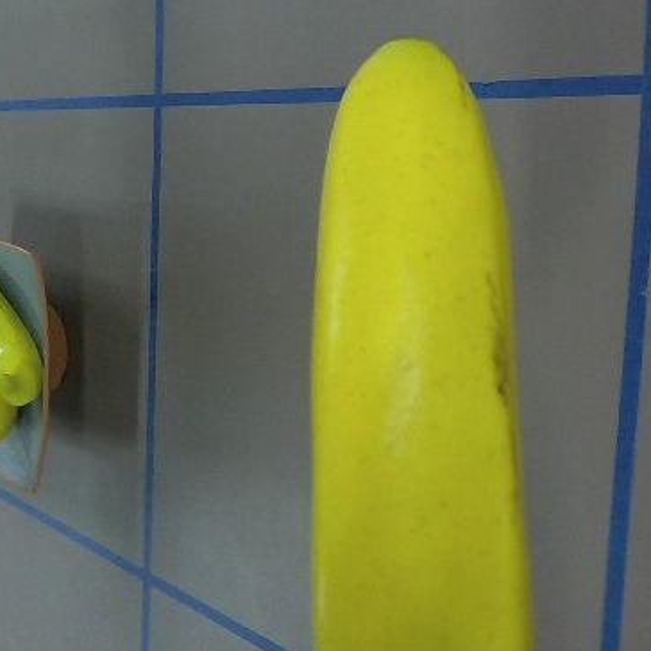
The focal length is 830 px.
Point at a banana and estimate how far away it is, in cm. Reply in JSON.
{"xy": [421, 566], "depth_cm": 12.3}
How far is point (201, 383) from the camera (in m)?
0.649
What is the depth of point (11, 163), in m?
0.827
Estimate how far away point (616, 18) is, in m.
0.423
